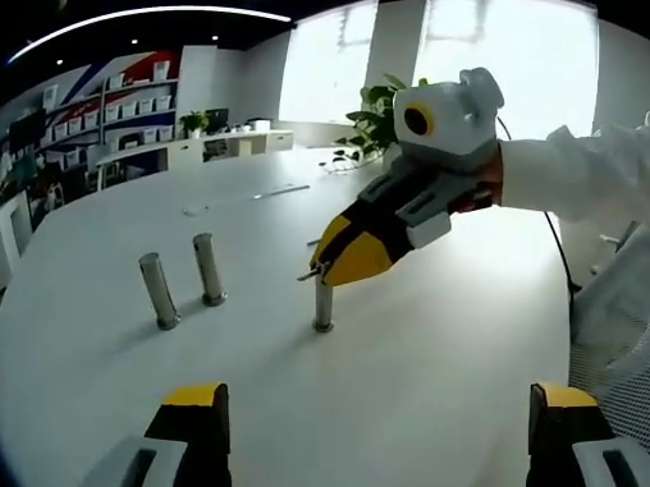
Prompt: How far is the surface at x=502, y=294 to the surface at x=352, y=184?
Response: That's roughly 19.2 inches.

Prompt: How far apart, point to point, are the surface at x=294, y=258 and the surface at x=210, y=373?
Response: Looks like 7.0 inches.

Prompt: Say how far the surface at x=248, y=345 is from the surface at x=228, y=380.
Response: Approximately 1.4 inches.

Prompt: What's farther from the viewpoint: the surface at x=210, y=373 or the surface at x=294, y=258?
Response: The surface at x=294, y=258 is further.

